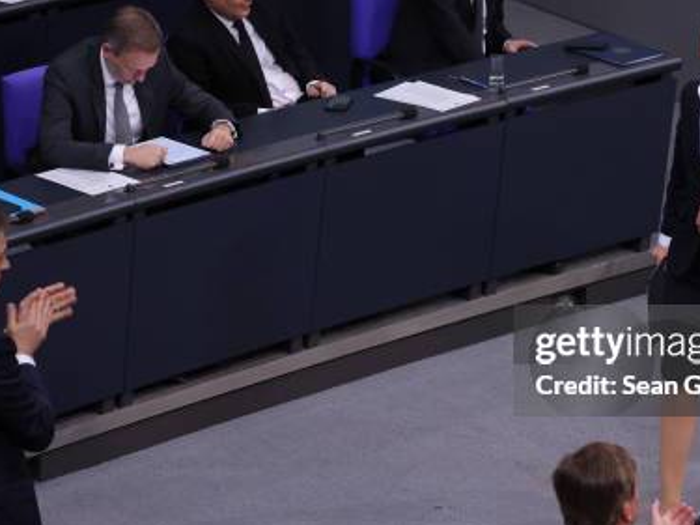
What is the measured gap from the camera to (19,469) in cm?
975

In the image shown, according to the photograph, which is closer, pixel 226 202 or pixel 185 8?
pixel 226 202

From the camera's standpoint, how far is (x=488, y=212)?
14.9 m

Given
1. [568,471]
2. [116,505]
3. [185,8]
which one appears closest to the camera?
[568,471]

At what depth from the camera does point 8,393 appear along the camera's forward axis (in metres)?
9.38

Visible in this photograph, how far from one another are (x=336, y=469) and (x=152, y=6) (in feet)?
10.9

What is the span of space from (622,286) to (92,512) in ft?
10.9

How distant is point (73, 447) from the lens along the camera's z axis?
13.3m

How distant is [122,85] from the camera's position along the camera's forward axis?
14.1 m

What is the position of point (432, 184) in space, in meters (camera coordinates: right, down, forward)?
(0.25, -0.24, 14.57)

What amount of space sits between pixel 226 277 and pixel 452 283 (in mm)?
1350

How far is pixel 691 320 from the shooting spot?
12.5 meters

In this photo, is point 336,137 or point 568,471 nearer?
point 568,471

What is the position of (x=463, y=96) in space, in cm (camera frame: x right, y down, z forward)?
(36, -52, 1484)

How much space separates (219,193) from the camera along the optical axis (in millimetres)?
13693

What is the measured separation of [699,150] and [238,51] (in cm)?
308

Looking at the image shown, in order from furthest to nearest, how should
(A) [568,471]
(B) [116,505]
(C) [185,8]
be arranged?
(C) [185,8] > (B) [116,505] > (A) [568,471]

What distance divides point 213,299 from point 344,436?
1.82 feet

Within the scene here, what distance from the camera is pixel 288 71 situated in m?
15.8

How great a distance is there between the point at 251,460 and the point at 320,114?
1.48 meters

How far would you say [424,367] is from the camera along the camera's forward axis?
14719 millimetres

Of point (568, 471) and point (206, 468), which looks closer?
point (568, 471)

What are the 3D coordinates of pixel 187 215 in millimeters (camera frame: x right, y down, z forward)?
(-463, -133, 13436)
